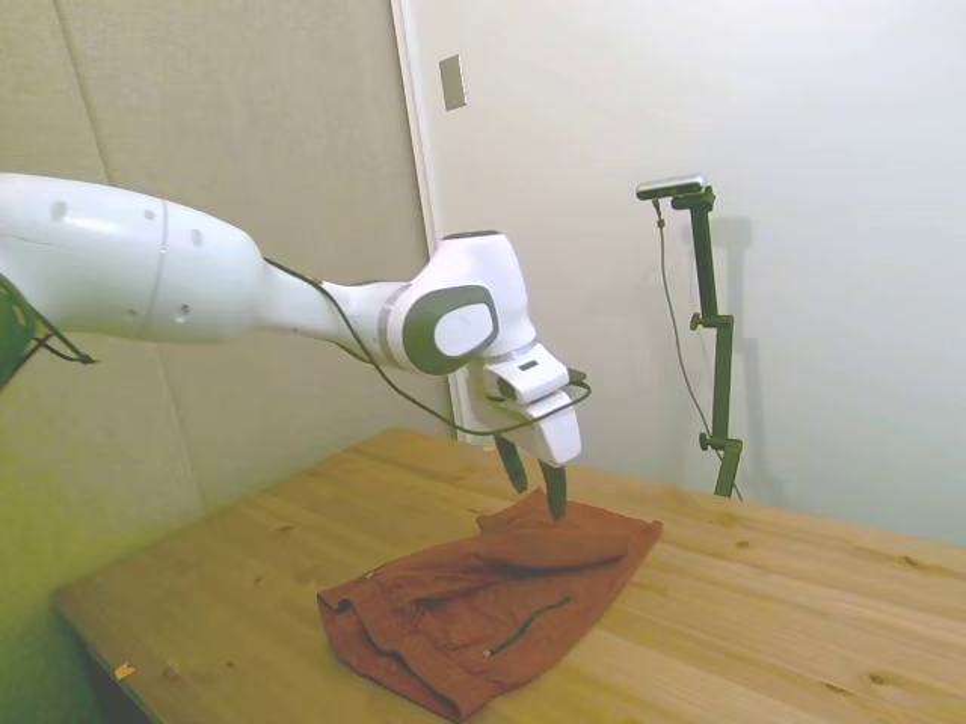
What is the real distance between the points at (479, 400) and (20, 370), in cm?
50.4
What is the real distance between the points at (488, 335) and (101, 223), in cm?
33.7
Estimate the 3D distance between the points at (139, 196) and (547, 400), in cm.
40.4
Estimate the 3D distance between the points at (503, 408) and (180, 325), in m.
0.378
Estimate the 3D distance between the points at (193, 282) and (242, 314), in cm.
4.8
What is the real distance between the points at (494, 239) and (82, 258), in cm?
36.3
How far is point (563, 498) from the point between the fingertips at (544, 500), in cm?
5.7
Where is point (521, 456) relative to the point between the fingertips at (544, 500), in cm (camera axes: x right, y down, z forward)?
-2.8, -5.3, 2.1
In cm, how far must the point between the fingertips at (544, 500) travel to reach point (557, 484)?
7.4
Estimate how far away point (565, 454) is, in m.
0.626
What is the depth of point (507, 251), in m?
0.625
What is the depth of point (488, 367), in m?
0.649
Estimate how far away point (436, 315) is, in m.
0.562
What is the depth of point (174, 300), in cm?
42.4
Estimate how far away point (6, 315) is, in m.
0.340
